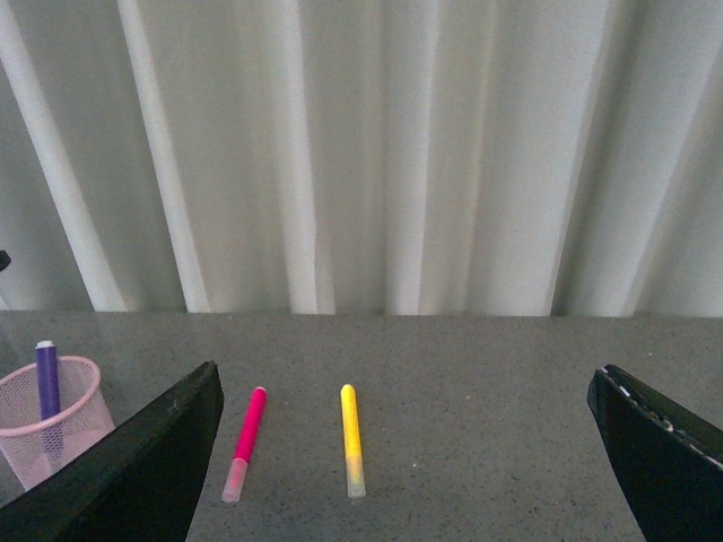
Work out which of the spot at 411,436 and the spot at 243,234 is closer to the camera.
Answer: Looking at the spot at 411,436 and the spot at 243,234, what sits nearer the lens is the spot at 411,436.
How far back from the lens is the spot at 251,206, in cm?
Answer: From the viewpoint of this photo, the spot at 251,206 is 61.7 centimeters away.
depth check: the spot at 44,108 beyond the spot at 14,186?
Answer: No.
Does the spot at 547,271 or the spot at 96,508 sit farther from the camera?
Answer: Comparing the spot at 547,271 with the spot at 96,508, the object at greater depth is the spot at 547,271.
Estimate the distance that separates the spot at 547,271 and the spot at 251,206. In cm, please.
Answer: From the spot at 547,271 to the spot at 251,206 it is 41.1 centimeters.
